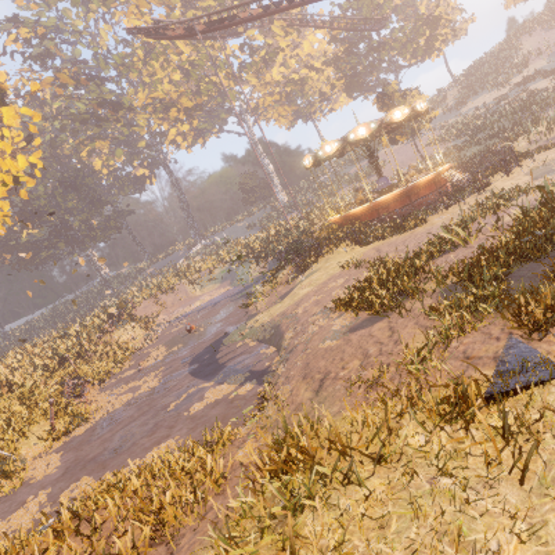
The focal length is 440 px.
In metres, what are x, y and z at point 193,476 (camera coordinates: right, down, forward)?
(-1.18, 2.90, 6.55)

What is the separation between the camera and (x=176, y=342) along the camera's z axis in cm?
2147

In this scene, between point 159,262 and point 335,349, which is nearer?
point 335,349

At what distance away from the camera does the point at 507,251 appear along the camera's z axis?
324 inches

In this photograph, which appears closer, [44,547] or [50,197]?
[44,547]

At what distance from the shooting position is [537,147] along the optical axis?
22583 mm

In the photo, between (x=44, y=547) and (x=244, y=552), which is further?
(x=44, y=547)

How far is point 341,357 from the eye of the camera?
7949 millimetres

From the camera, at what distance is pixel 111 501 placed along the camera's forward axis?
6.40m

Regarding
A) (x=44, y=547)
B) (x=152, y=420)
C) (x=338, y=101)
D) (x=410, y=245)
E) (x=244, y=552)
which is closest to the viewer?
(x=244, y=552)

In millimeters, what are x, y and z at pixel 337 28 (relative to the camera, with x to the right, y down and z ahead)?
(6728, -27012, 48512)

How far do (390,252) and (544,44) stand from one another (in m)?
55.6

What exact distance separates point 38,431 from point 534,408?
15.4 m

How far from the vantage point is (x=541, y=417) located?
3.76m

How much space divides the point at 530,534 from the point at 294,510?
6.34ft

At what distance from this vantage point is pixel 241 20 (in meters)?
30.7

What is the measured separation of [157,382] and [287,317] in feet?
17.4

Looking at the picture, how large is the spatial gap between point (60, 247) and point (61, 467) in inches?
1944

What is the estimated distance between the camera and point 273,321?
14.3m

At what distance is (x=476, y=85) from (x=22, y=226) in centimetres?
5778

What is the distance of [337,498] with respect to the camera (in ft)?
12.6

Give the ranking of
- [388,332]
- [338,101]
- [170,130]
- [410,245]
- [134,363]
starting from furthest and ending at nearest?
[338,101] > [170,130] > [134,363] > [410,245] > [388,332]

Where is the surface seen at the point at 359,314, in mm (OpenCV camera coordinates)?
(1896, 859, 9900)
